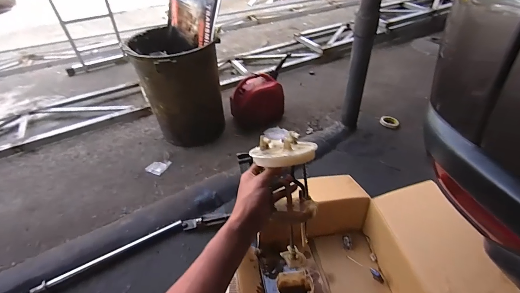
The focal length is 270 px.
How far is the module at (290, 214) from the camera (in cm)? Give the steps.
Endpoints: (290, 131), (289, 267)
Physical size ≈ 26.3 cm
Size in pixels = sqrt((290 - 289)^2 + (267 - 131)^2) = 136 px
Depth = focal length * physical size / size in pixels = 270 * 26.3 / 136 = 52.2 cm
